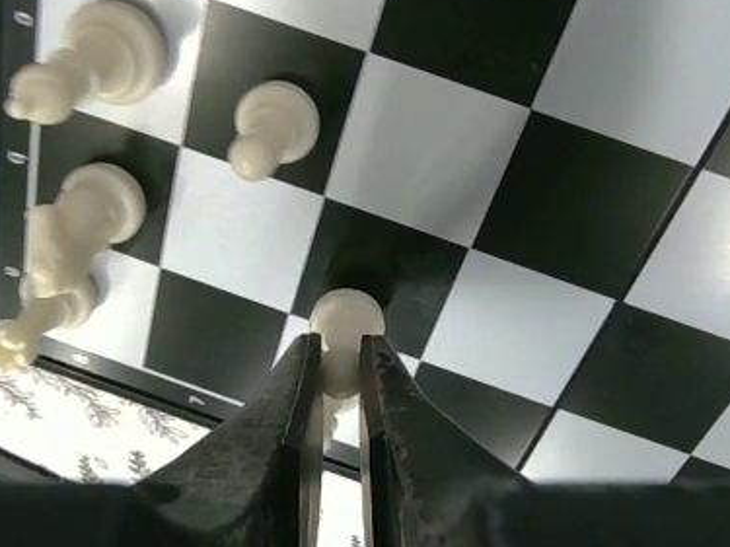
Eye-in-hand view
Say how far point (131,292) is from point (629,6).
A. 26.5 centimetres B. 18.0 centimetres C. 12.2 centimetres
C. 12.2 centimetres

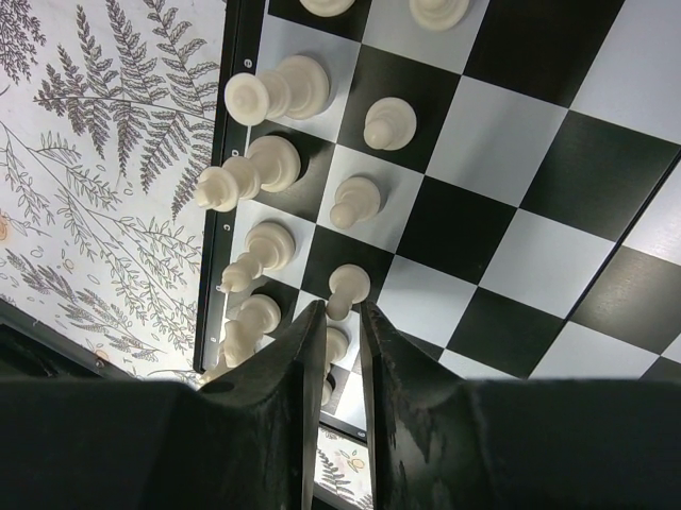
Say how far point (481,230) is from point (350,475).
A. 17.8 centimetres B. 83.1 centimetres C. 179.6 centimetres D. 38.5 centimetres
A. 17.8 centimetres

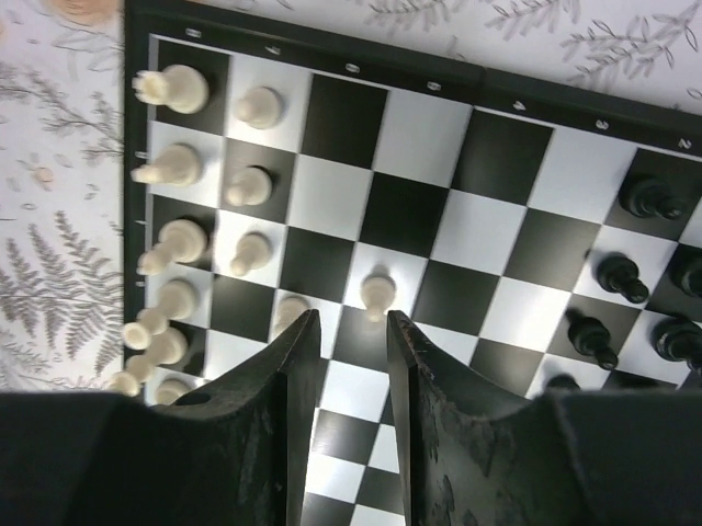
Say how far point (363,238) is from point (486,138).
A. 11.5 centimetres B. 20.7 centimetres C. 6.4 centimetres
C. 6.4 centimetres

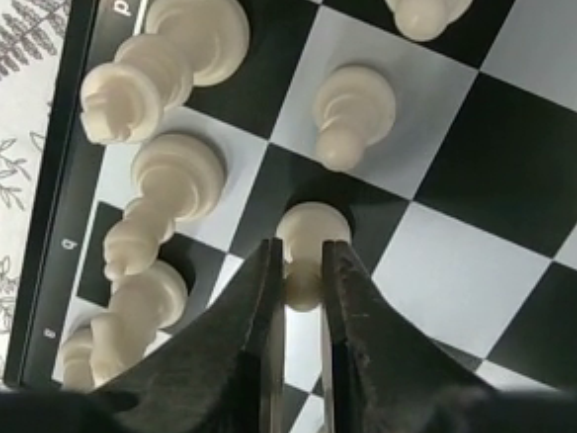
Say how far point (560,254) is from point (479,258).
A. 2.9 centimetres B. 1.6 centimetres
B. 1.6 centimetres

